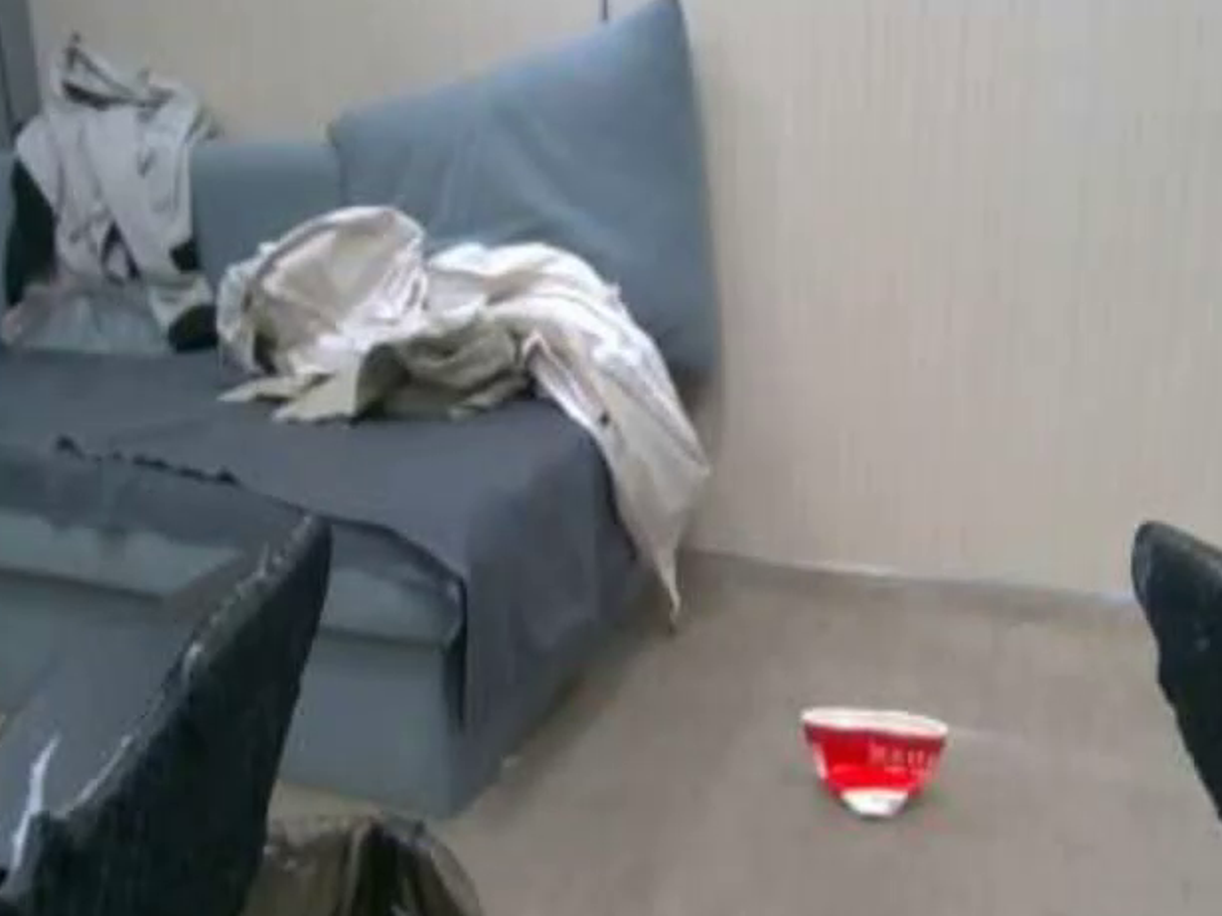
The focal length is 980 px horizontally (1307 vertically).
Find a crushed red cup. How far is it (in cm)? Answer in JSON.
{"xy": [877, 756], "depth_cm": 109.3}
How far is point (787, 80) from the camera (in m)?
1.53
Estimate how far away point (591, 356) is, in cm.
135.7
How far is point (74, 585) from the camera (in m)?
1.24
